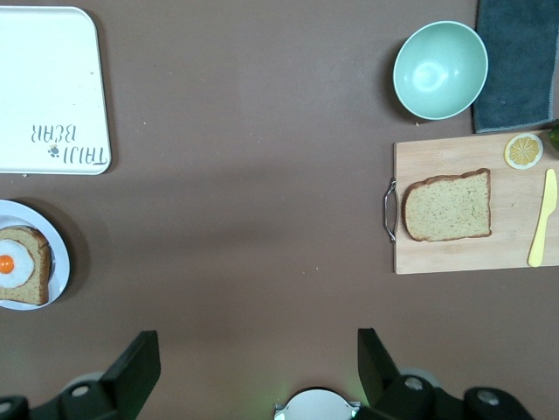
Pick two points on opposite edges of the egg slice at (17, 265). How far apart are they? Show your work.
Real span ≈ 8.3 cm
Opposite edges: (17, 241), (17, 286)
Span in the image = 286 - 241 = 45 px
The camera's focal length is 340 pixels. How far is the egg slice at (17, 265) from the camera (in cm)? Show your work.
Distance from the camera = focal length * real span / span in the image = 340 * 8.3 / 45 = 62.7 cm
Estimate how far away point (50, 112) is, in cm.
57.6
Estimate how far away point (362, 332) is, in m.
0.140
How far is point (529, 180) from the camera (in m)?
0.561
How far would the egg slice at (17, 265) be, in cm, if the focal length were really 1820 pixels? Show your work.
Distance from the camera = focal length * real span / span in the image = 1820 * 8.3 / 45 = 335.7 cm
